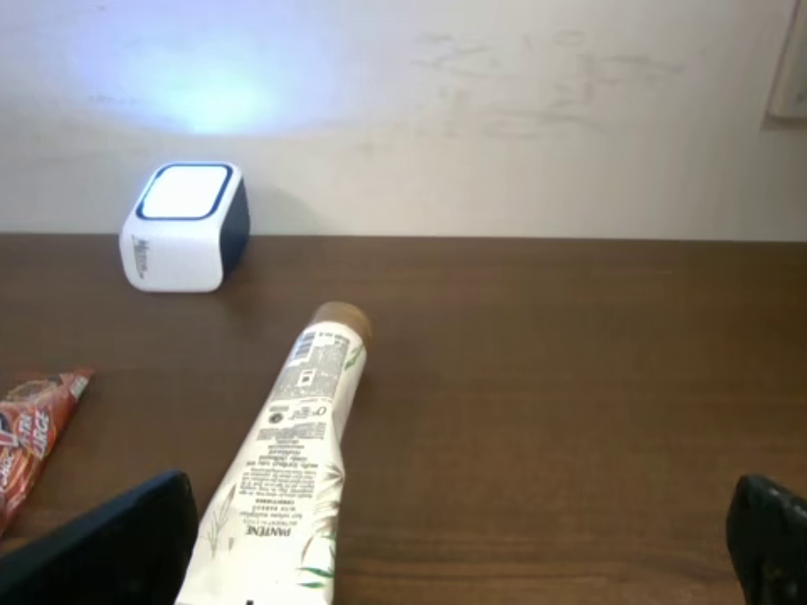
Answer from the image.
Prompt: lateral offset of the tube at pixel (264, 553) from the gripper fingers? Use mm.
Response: Left: 89 millimeters

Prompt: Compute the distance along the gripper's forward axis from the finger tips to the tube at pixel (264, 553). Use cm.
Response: 10.4 centimeters

